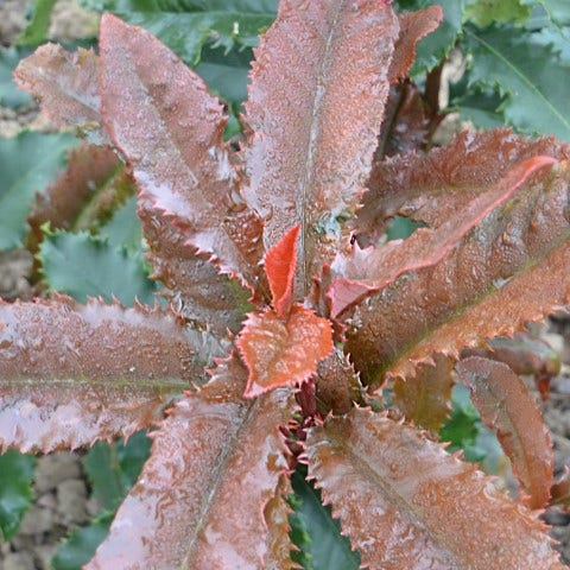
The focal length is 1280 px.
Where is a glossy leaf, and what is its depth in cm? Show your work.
Position in the image: (171, 146)
Edges: (107, 16), (252, 286)
Size in pixels = sqrt((252 - 107)**2 + (286 - 16)**2) = 306 px
Physical size ~ 8.4 cm
Depth = focal length * physical size / size in pixels = 1280 * 8.4 / 306 = 35.1 cm
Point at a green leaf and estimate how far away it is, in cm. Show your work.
Position in the image: (94, 268)
Edges: (39, 251), (154, 289)
Size in pixels = sqrt((154 - 39)**2 + (289 - 251)**2) = 121 px
Physical size ~ 4.2 cm
Depth = focal length * physical size / size in pixels = 1280 * 4.2 / 121 = 44.4 cm
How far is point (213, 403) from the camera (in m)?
0.34
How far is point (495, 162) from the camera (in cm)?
37.8
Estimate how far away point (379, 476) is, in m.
0.35
